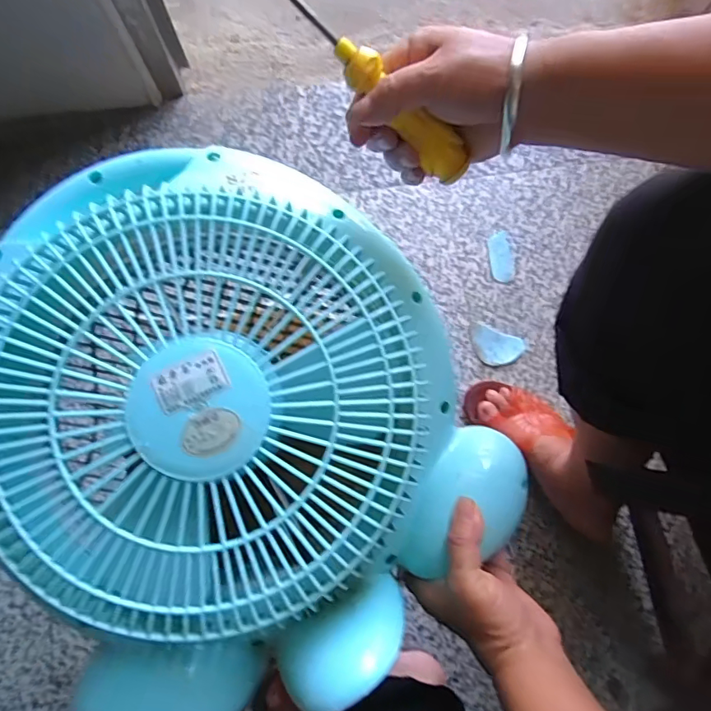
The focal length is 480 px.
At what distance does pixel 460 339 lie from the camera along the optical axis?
67.8 centimetres

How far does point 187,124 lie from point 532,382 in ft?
2.095

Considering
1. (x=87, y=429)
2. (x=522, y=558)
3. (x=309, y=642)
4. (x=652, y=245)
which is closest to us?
(x=87, y=429)

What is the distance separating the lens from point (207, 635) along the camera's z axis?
0.259m

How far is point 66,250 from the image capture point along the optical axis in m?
0.260

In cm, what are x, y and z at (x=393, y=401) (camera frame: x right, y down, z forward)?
(2.2, 2.7, 27.9)

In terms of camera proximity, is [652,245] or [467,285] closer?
[652,245]

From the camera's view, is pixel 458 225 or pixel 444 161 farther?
pixel 458 225

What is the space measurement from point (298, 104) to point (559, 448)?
2.066 feet

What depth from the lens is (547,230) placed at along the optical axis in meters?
0.718

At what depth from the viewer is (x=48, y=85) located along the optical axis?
0.725 m

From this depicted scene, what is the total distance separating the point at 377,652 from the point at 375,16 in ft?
2.850

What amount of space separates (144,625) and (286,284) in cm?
20.2

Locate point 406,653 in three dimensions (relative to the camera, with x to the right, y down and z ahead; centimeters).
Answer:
(6.1, 35.1, 56.5)

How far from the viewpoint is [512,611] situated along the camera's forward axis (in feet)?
0.972

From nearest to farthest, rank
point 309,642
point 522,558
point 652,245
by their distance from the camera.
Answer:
1. point 309,642
2. point 652,245
3. point 522,558

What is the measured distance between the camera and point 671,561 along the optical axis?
627 mm

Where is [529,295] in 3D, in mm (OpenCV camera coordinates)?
(252, -88, 696)

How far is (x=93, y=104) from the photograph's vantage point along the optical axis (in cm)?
76.2

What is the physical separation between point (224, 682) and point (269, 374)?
0.219 m

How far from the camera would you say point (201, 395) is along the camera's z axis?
260mm

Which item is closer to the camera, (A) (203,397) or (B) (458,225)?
(A) (203,397)

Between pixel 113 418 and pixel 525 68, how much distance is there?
296mm
